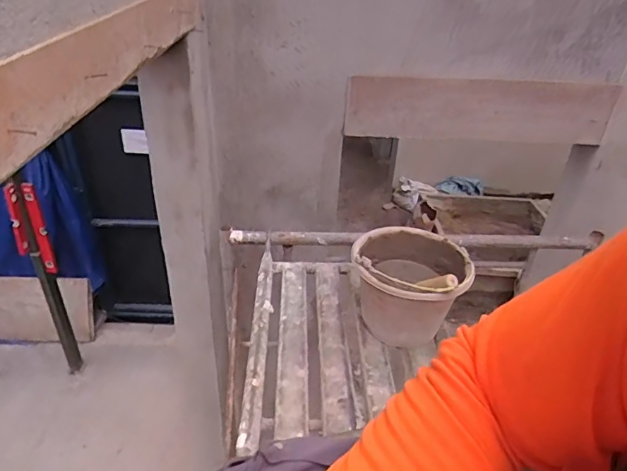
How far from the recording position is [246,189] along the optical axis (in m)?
1.77

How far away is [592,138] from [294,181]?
99.9 centimetres

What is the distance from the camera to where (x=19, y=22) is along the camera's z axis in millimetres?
559

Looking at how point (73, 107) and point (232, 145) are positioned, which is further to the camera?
point (232, 145)

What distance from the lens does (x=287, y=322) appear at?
118.7 cm

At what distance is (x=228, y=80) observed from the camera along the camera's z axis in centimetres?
160.5

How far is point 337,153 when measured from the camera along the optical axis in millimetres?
1695

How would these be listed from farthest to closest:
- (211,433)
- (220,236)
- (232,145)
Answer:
(211,433) → (232,145) → (220,236)

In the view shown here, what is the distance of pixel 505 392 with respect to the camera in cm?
31.9

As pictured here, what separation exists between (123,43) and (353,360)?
0.78 metres

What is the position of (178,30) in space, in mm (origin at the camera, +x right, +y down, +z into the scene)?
(-333, -506, 1187)

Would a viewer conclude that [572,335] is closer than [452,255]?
Yes

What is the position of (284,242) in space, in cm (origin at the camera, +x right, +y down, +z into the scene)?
(-9.3, 2.1, 151.9)

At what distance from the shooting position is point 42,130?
595 mm

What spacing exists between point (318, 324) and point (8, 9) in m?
0.86

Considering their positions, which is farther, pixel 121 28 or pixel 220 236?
pixel 220 236

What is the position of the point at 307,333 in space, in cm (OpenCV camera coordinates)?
(-1.4, 23.3, 114.0)

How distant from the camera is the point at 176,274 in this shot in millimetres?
1665

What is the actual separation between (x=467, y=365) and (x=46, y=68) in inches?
23.77

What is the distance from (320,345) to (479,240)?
0.70 meters

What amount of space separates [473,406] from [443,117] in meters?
1.38

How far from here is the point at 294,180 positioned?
1.76 meters

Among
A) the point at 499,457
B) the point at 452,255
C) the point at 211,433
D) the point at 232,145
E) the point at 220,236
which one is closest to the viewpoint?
the point at 499,457
